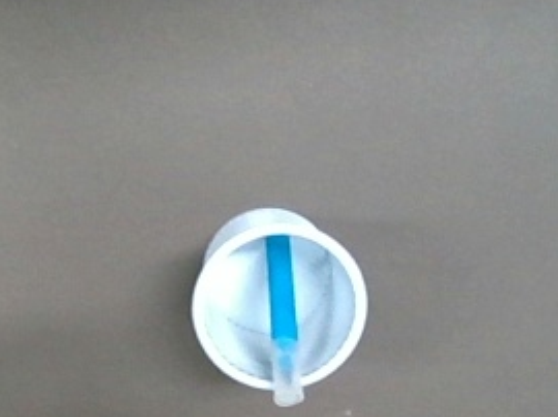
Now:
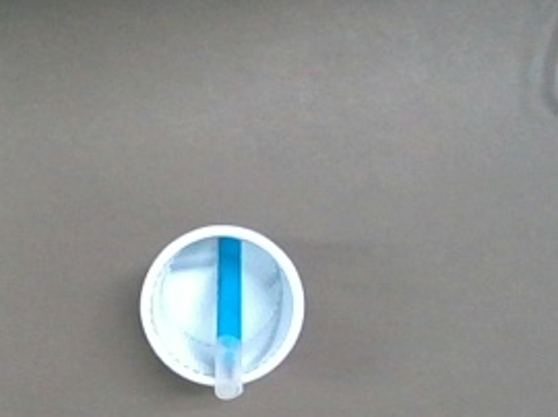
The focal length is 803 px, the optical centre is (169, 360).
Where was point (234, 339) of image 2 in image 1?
[291, 341]
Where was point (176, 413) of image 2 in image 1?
[218, 400]
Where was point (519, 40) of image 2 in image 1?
out of view
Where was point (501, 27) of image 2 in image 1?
out of view
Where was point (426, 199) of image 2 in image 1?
[485, 173]
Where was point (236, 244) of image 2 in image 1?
[287, 232]
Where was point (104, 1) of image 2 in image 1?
out of view
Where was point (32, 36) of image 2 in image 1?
out of view
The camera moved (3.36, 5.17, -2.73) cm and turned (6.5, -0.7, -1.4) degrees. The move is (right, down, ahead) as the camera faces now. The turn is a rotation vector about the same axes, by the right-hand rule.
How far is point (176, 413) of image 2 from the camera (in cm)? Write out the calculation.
Same point in image 1: (218, 400)
Lens distortion: small
Without the rotation = (218, 400) rotated by (-6.5, 0.7, 1.4) degrees = (226, 494)
Shift in y = 494 - 413 = 81 px
Pixels from centre = 494 - 360 = 134 px
Depth = (focal length * move down - pixels from centre * move ahead) / shift = (803 * 5.17 - 134 * (-2.73)) / 81 = (4151.51 - (-365.82)) / 81 = 4517.33 / 81 = 55.8 cm
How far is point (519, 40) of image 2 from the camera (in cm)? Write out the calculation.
Same point in image 1: out of view, so can't triangulate
Estimated depth: about 50.4 cm
